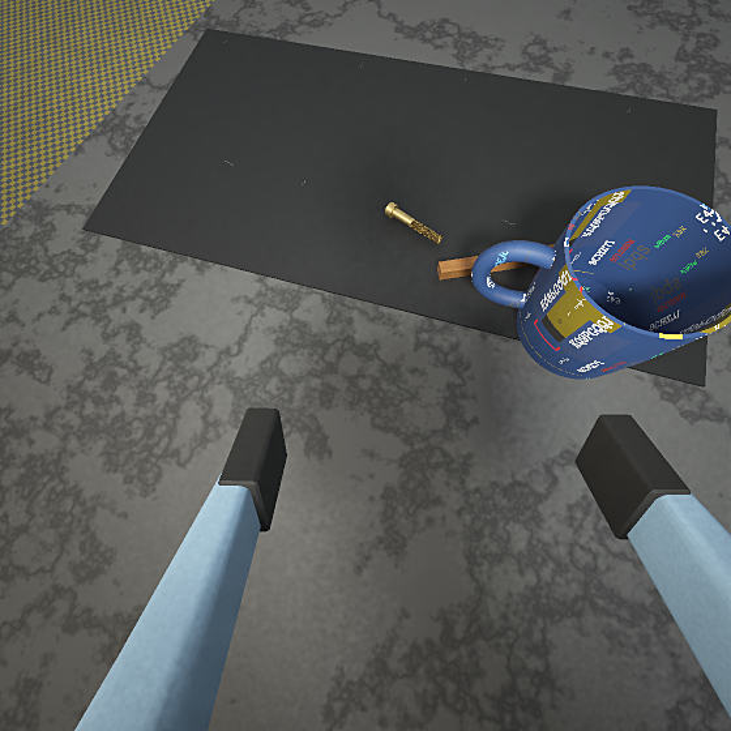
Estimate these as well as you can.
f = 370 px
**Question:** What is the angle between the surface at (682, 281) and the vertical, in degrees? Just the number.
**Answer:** 2

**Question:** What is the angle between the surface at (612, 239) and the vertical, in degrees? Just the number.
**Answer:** 3

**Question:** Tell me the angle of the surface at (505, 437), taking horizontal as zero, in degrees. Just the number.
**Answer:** 0

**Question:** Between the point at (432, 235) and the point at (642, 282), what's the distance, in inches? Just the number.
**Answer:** 4.9

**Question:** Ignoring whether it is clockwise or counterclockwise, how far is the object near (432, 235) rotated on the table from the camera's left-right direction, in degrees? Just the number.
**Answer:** 39

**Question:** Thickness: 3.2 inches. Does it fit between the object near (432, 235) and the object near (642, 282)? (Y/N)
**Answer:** N.

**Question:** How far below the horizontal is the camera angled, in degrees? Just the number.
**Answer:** 72

